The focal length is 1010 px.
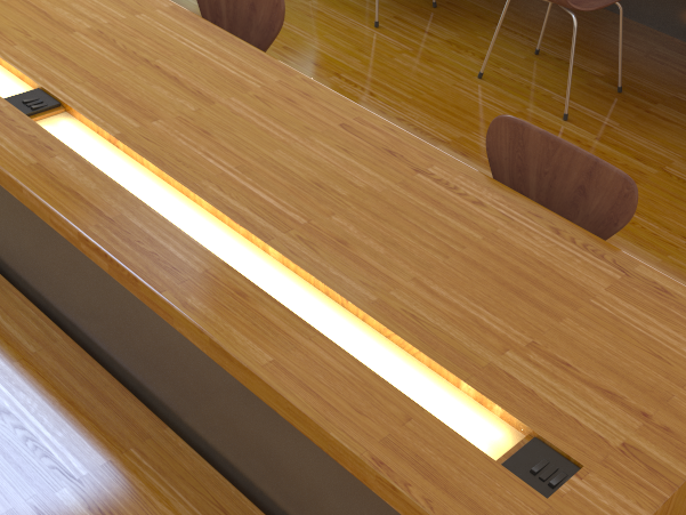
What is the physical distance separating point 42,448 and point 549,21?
3160 millimetres

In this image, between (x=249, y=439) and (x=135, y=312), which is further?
(x=135, y=312)

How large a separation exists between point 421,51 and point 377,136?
1.86m

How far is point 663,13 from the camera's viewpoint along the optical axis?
4.29m

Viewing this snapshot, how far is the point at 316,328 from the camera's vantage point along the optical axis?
1.75m

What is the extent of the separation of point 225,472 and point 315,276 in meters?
0.40

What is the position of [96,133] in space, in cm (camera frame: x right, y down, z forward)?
(-53, -27, 223)

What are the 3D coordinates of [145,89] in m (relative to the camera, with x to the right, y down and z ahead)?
(-0.45, -0.38, 2.35)

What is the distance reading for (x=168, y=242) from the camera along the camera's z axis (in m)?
1.89

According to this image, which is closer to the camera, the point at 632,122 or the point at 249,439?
the point at 249,439

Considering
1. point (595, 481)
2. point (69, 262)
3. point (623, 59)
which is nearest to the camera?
point (595, 481)

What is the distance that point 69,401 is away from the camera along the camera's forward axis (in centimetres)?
199

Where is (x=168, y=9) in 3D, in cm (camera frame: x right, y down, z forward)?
(-46, -66, 272)

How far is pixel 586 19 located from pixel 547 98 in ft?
2.72

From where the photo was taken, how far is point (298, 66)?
12.6 feet

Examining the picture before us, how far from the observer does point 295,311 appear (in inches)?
70.3

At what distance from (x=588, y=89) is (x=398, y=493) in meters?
2.73

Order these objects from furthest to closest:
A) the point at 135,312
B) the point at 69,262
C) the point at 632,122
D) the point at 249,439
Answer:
the point at 632,122, the point at 69,262, the point at 135,312, the point at 249,439

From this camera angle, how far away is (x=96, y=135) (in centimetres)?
222

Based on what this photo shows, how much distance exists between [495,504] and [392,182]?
0.85m

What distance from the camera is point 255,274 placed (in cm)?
186

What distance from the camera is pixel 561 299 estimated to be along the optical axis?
5.95 feet

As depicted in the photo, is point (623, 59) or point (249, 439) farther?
point (623, 59)
